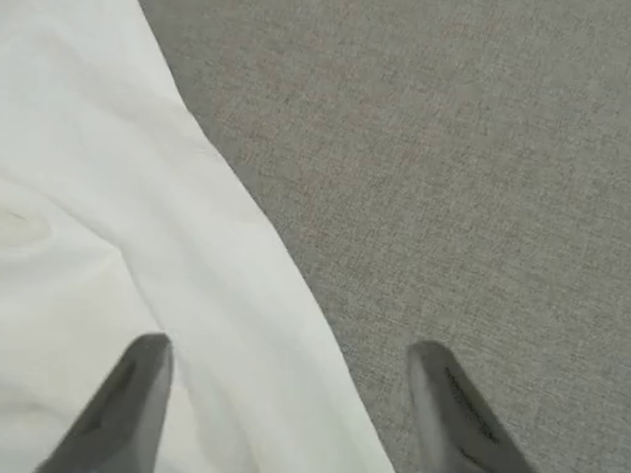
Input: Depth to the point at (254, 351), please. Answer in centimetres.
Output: It's about 18.1 cm away.
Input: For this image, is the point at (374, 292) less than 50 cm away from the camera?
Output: Yes.
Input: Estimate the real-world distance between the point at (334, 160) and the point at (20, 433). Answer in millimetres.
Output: Best guess: 139 mm.
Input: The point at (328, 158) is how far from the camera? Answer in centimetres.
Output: The point at (328, 158) sits about 22.6 cm away.
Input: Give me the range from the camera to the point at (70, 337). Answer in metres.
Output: That's 0.181 m.
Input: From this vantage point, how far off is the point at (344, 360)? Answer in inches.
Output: Looks like 7.5 in.
